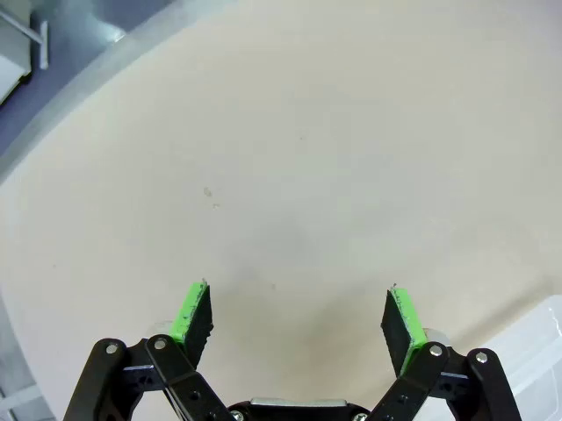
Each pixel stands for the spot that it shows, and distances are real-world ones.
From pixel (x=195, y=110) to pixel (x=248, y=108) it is 0.049 m.
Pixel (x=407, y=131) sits 0.236 m from the camera.
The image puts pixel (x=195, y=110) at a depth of 0.263 m.
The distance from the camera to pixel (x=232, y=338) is 0.240 m.
